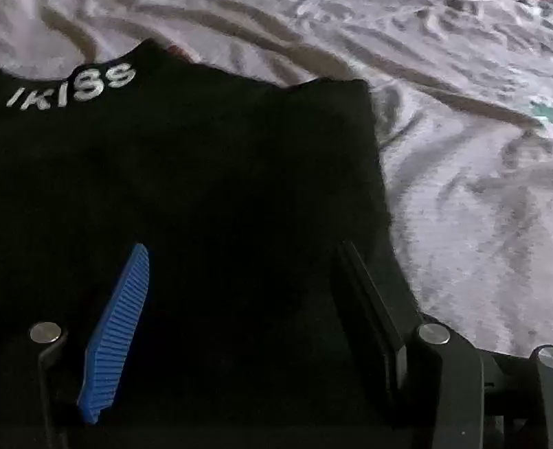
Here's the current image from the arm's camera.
How far back from the lens is the point at (374, 29)?
324 mm
How far away does the point at (492, 335) sit from the point where this was shot?
172 mm
The point at (437, 44) — depth?
317 mm
Could you estimate how far the point at (528, 134) is from the camera?
250 mm
What's the camera depth reading for the point at (328, 298)?
171 mm
Determine the distance from the point at (437, 44) to the point at (328, 298).
259 mm
depth of the point at (1, 278)
163 mm
